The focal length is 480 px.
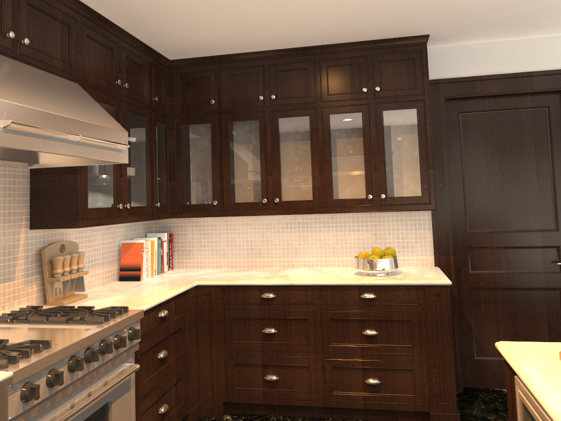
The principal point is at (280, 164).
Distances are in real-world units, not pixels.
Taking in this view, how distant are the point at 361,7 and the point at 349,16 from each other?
6.0 inches

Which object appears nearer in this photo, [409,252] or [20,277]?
[20,277]

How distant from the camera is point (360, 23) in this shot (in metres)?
3.19

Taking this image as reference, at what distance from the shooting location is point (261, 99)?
3665 mm

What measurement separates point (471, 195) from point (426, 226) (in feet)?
1.42

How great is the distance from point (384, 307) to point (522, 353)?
5.04 feet

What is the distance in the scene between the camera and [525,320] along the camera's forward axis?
3.59m

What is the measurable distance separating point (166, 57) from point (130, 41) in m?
0.53

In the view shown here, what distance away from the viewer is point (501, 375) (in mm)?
3583

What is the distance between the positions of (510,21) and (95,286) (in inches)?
130

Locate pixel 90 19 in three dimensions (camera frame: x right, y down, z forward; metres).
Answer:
(-1.11, -0.84, 2.81)

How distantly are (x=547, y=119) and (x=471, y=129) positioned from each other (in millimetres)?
542

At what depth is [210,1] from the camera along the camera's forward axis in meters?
2.76

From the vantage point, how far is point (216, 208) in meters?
3.71

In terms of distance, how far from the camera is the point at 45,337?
2.04 m

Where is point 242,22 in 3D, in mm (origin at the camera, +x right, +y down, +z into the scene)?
(-241, -910, 3100)

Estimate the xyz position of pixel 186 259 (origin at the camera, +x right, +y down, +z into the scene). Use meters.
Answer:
(-0.78, 0.79, 4.04)

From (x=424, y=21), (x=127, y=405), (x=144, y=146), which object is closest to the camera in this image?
(x=127, y=405)

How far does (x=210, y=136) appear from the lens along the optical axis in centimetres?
376

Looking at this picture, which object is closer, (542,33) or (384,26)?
(384,26)

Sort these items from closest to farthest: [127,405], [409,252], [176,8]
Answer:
[127,405] → [176,8] → [409,252]

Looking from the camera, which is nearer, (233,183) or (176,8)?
(176,8)

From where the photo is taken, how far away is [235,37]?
336cm
